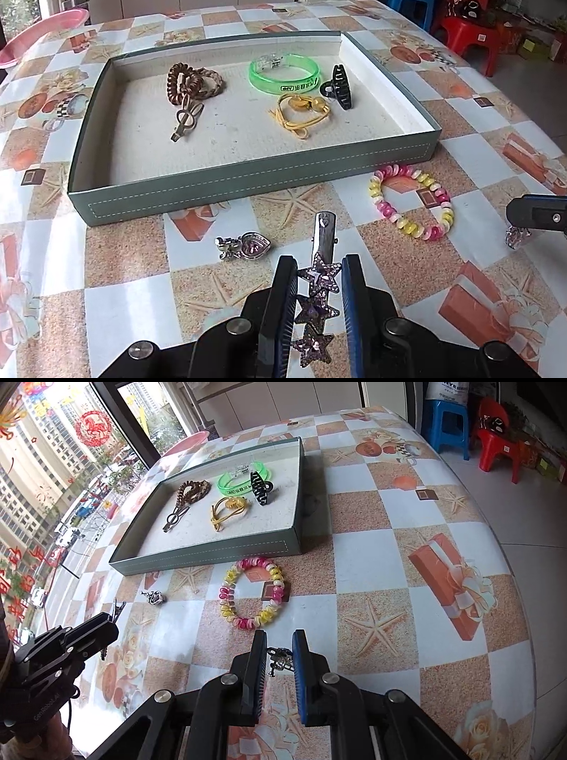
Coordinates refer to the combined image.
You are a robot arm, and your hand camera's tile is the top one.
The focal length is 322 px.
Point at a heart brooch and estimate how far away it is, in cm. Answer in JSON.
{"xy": [246, 245], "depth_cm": 19.4}
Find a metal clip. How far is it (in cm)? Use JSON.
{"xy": [186, 123], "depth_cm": 26.7}
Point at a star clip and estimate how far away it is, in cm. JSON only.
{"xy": [319, 299], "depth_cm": 11.7}
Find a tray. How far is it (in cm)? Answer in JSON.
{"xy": [255, 175], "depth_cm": 21.2}
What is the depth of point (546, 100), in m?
1.84
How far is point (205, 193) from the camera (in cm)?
20.5
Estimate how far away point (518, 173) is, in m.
0.29
